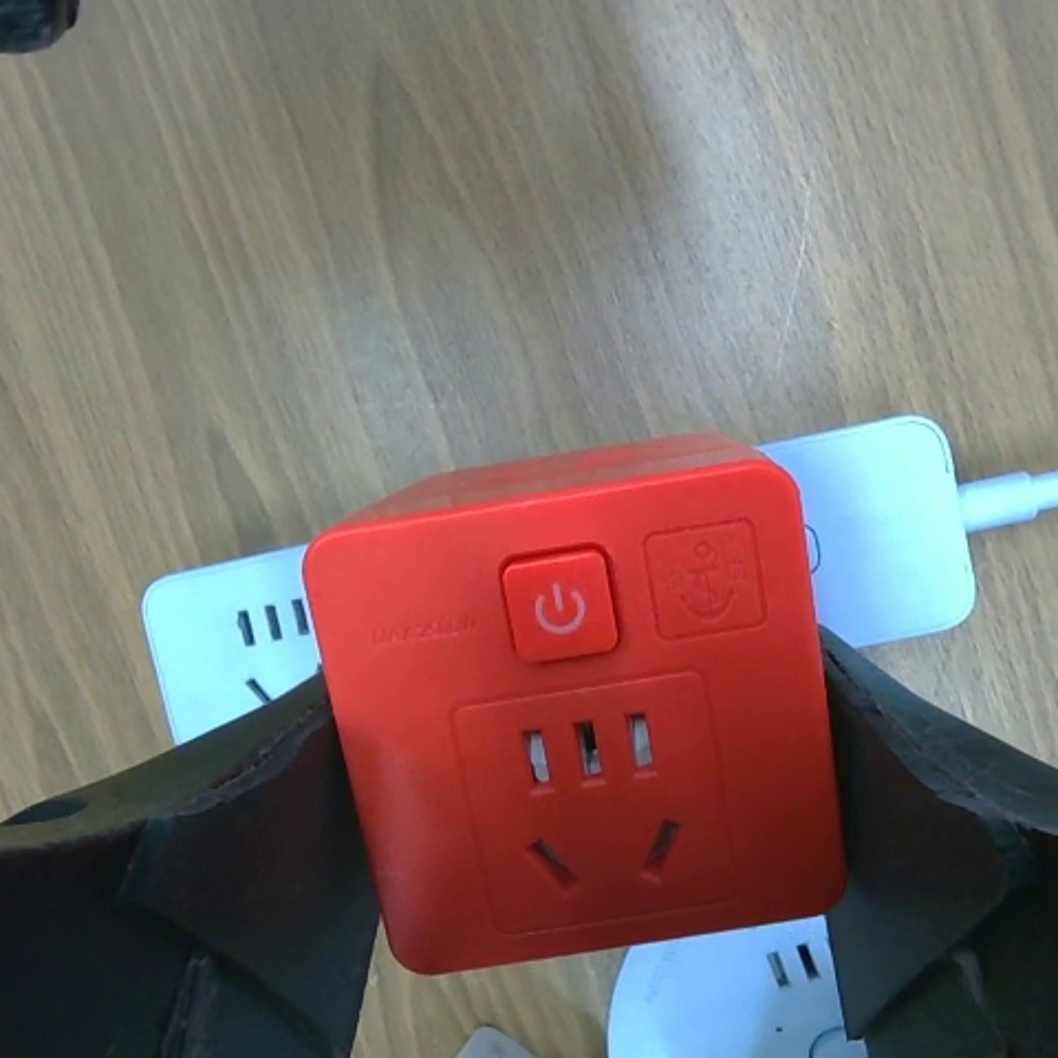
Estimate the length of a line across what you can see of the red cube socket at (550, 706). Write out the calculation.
Real size ≈ 5.8 cm
Opposite edges: (342, 740), (821, 664)
Apparent size = √((821 − 342)² + (740 − 664)²) = 485 px
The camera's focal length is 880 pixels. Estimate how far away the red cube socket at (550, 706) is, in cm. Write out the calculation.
Distance from the camera = focal length × real size / apparent size = 880 × 5.8 / 485 = 10.5 cm
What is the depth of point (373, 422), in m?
0.208
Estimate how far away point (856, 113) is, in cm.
19.2
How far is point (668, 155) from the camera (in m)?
0.196
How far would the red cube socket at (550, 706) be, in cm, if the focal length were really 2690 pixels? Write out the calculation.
Distance from the camera = focal length × real size / apparent size = 2690 × 5.8 / 485 = 32.2 cm
